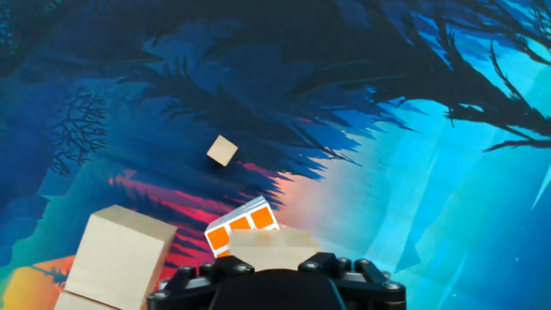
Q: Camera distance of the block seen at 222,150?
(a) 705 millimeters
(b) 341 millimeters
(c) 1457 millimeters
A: (b) 341 millimeters
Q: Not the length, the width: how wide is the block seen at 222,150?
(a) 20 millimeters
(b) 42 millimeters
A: (a) 20 millimeters
